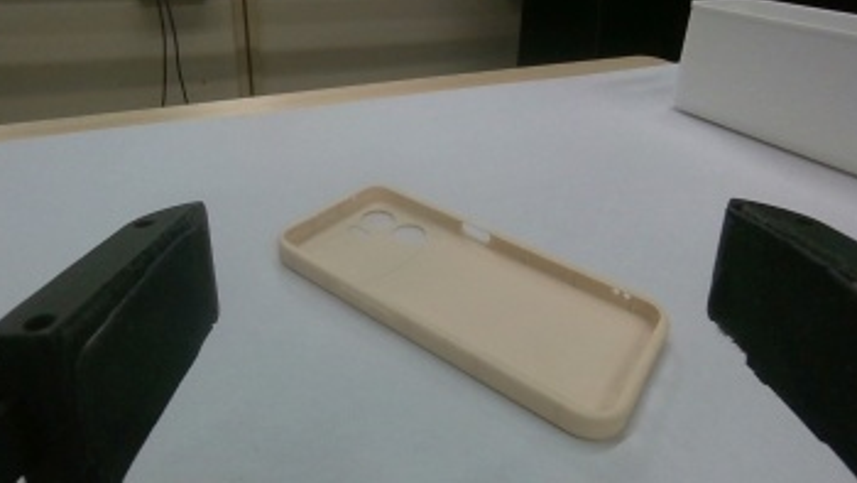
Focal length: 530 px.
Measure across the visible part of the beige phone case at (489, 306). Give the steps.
Actual size ≈ 16.8 cm
Endpoints: (313, 218), (642, 383)
Apparent size = √((642 - 313)² + (383 - 218)²) = 368 px
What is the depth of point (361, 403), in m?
0.185
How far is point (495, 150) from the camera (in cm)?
38.1
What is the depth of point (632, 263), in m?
0.269
